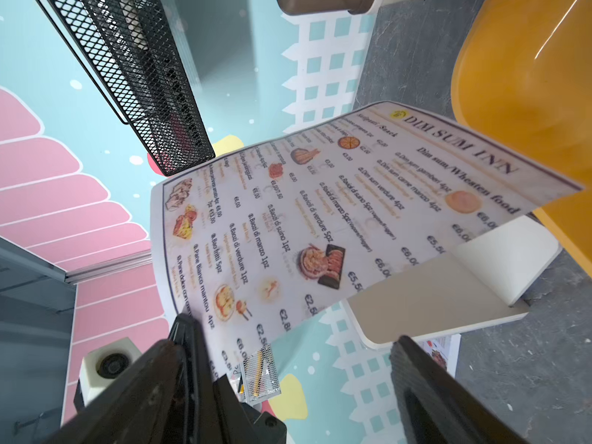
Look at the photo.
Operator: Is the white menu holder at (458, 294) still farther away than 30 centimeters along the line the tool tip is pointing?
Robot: Nope.
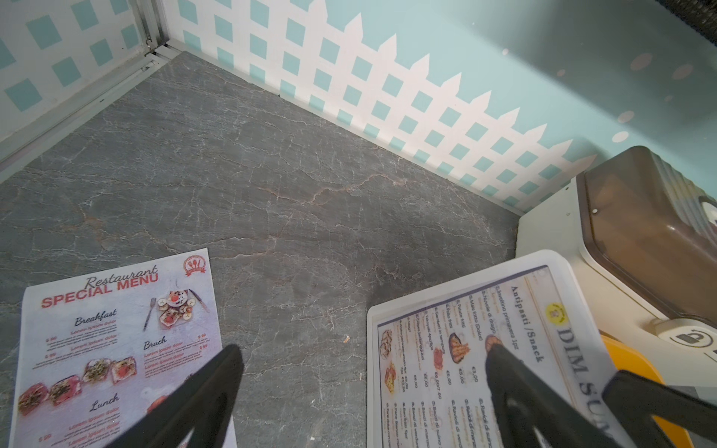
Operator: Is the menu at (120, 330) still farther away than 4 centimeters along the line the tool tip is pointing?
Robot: Yep.
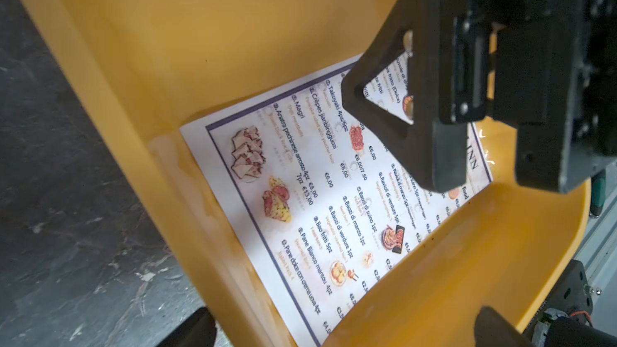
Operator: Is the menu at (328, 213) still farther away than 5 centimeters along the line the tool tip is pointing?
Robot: Yep.
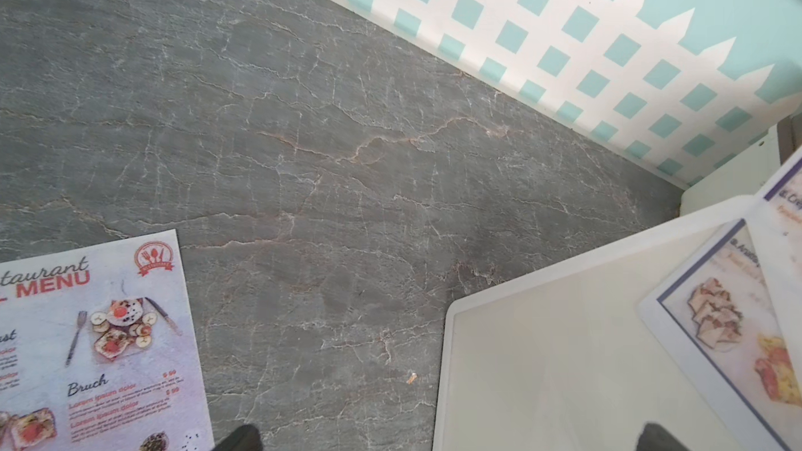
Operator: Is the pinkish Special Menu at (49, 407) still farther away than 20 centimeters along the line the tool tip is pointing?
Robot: Nope.
